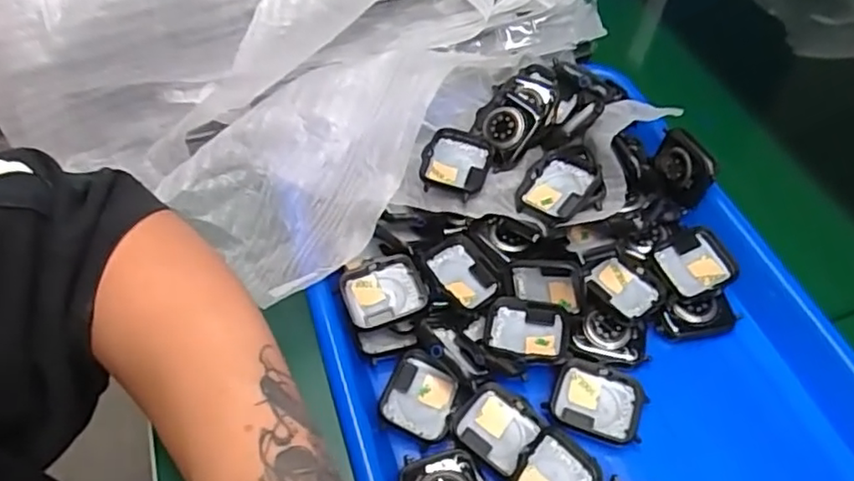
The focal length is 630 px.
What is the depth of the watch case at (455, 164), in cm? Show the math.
Edge pixels: (421, 153), (489, 170)
Actual span ≈ 4.1 cm
Span in the image = √((489 - 421)² + (170 - 153)²) = 70 px
Distance from the camera = focal length × actual span / span in the image = 630 × 4.1 / 70 = 36.9 cm
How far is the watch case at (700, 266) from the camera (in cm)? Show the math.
Edge pixels: (675, 233), (717, 289)
Actual span ≈ 4.0 cm
Span in the image = √((717 - 675)² + (289 - 233)²) = 70 px
Distance from the camera = focal length × actual span / span in the image = 630 × 4.0 / 70 = 36.0 cm
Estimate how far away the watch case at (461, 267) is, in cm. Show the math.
Edge pixels: (440, 243), (486, 301)
Actual span ≈ 4.2 cm
Span in the image = √((486 - 440)² + (301 - 243)²) = 74 px
Distance from the camera = focal length × actual span / span in the image = 630 × 4.2 / 74 = 35.8 cm
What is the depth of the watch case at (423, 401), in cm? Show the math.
Edge pixels: (439, 361), (403, 430)
Actual span ≈ 4.0 cm
Span in the image = √((439 - 403)² + (430 - 361)²) = 78 px
Distance from the camera = focal length × actual span / span in the image = 630 × 4.0 / 78 = 32.3 cm
